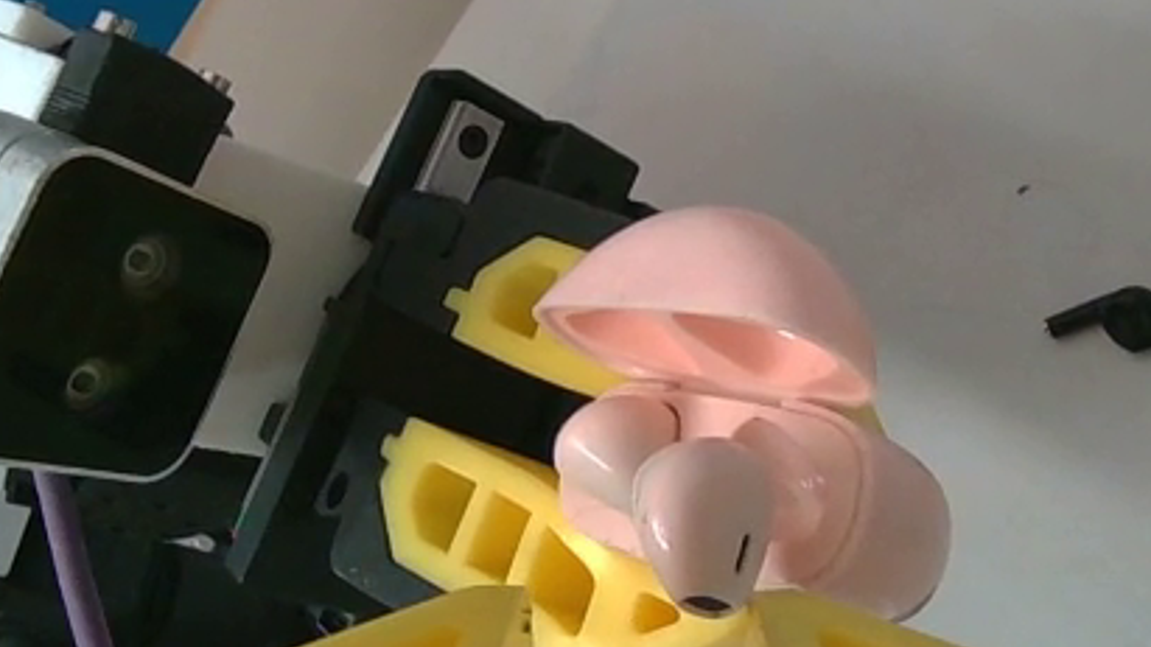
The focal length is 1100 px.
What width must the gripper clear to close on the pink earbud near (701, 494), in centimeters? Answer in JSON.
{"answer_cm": 1.3}
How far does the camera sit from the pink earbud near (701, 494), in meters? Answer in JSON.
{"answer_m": 0.102}
